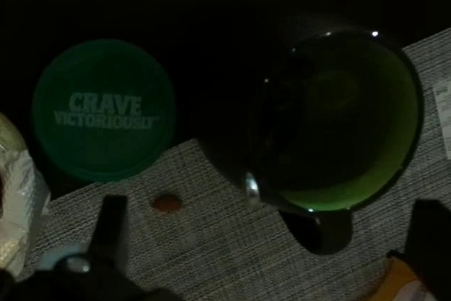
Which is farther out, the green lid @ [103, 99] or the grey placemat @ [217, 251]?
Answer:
grey placemat
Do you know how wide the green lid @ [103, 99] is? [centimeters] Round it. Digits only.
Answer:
8
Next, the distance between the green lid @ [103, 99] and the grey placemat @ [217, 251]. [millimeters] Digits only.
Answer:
134
